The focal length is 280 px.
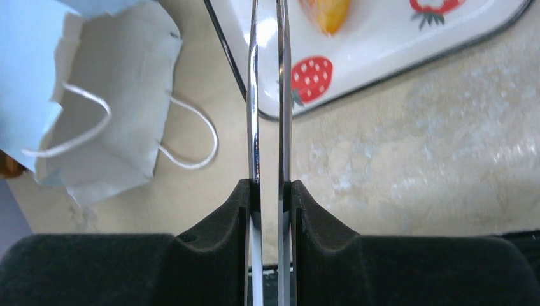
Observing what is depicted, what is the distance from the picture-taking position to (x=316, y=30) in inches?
10.80

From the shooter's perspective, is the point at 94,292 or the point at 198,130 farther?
the point at 198,130

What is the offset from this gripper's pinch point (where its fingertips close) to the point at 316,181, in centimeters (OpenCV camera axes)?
(5.0, 1.3, 17.0)

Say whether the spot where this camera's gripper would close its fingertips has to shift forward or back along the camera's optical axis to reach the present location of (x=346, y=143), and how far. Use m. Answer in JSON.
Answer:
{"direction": "forward", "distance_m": 0.146}

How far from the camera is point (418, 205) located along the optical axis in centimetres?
28.3

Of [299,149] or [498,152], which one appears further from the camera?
[299,149]

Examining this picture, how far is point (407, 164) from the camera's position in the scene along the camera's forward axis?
0.28 m

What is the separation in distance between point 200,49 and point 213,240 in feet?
1.02

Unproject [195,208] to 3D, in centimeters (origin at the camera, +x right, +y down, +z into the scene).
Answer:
(-11.6, 7.6, 40.3)

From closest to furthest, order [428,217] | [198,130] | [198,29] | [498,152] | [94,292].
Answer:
1. [94,292]
2. [498,152]
3. [428,217]
4. [198,29]
5. [198,130]

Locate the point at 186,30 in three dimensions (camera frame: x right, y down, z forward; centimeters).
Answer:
(-10.8, -15.3, 33.3)

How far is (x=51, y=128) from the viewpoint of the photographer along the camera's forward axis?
258mm

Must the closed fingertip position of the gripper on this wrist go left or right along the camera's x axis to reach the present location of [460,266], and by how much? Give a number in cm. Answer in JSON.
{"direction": "right", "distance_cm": 2.3}

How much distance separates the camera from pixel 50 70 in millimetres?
310

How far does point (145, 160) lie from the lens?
1.363 feet

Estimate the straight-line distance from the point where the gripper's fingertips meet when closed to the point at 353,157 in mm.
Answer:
171

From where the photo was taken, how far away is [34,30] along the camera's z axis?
28.9 cm

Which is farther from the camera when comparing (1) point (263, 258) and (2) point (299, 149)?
(1) point (263, 258)

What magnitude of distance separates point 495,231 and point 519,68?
15.1cm

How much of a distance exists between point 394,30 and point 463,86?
7.9 cm

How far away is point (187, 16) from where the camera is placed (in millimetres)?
328

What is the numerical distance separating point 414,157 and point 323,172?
9.6cm

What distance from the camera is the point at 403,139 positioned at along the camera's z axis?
0.27 meters

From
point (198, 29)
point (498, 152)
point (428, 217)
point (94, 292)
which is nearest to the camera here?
point (94, 292)

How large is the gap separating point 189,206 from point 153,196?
0.07 metres

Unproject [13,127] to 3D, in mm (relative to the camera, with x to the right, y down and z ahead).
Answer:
(-333, -38, 345)

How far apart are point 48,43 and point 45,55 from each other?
0.058 feet
